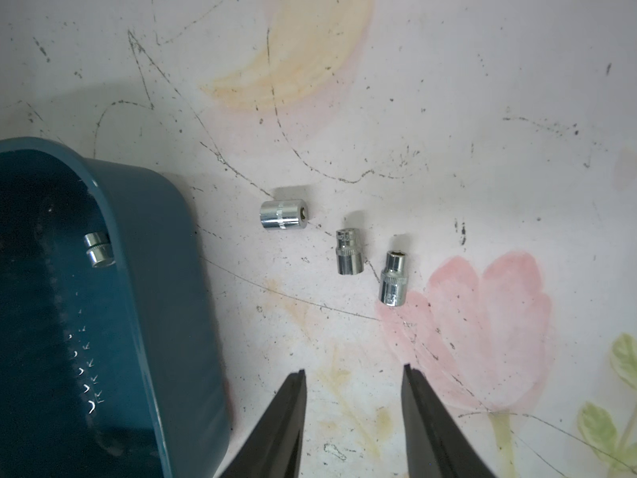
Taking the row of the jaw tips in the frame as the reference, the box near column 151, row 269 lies above it.
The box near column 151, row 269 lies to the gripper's left.
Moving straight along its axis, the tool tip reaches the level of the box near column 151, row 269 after 5.8 centimeters.
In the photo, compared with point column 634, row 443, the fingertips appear higher.
